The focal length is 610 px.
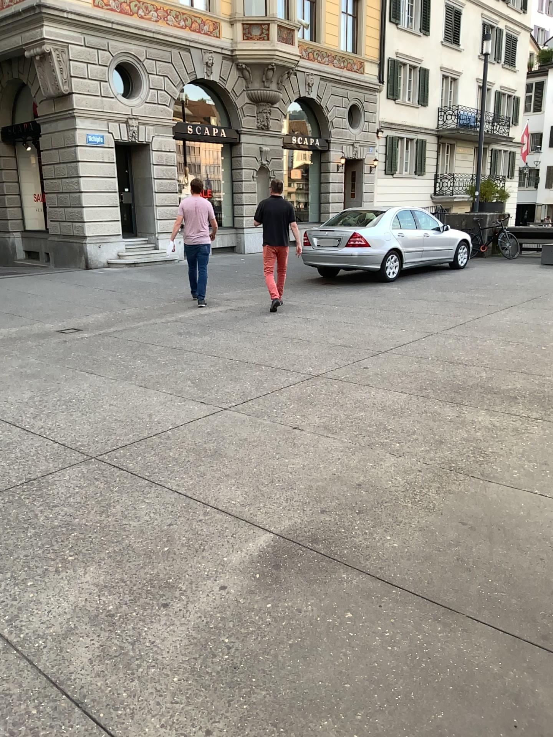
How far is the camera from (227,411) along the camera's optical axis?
447 cm

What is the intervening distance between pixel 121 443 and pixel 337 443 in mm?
1368

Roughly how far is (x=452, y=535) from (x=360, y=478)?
708 mm

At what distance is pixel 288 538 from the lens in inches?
108

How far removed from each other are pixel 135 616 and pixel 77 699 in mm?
400

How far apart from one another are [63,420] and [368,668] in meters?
3.03

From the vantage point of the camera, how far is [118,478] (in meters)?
3.40

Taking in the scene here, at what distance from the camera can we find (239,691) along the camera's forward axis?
6.20 feet

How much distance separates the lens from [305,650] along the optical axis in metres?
2.06

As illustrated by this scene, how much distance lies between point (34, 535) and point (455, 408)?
9.50 ft

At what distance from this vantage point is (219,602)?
2.32 metres

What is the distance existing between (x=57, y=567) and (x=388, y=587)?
53.5 inches

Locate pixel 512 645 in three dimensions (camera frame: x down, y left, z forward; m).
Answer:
(0.93, -0.79, 2.05)

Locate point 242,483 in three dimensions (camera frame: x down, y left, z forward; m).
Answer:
(0.63, 0.19, 3.30)

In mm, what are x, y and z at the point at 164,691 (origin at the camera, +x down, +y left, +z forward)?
(1003, 350, 1896)

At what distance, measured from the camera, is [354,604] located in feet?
7.48

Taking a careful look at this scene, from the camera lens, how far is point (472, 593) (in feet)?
7.62

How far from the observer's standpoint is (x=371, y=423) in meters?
4.17
